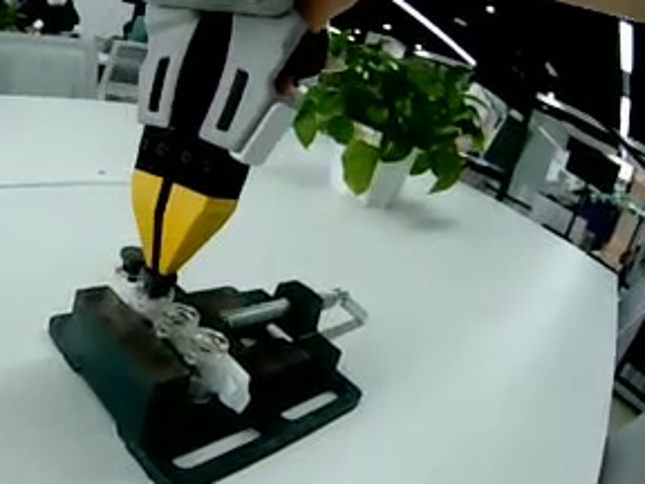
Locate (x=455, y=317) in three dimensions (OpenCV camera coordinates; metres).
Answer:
(0.155, 0.079, 0.525)

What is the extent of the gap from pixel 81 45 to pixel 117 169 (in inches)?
37.31

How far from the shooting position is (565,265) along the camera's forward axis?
122.3 centimetres

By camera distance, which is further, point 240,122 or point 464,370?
point 464,370

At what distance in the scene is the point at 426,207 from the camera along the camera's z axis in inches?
44.40

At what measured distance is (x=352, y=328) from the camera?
0.398 m

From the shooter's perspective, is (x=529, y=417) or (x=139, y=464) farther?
(x=529, y=417)

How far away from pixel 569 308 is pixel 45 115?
3.520 ft

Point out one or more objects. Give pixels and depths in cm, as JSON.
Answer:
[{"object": "potted plant", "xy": [404, 108], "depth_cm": 80.3}]

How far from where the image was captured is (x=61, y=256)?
335 millimetres

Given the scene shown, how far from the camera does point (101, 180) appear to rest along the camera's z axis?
52.8cm

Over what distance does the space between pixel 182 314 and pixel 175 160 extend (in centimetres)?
7.6

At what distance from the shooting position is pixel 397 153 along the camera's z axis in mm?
826

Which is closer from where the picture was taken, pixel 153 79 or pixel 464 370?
pixel 153 79

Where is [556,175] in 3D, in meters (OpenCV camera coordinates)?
(2.582, -0.763, 4.691)

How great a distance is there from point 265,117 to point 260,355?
0.440ft

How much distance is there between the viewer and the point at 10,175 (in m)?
0.448

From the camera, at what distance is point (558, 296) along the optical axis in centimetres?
85.0
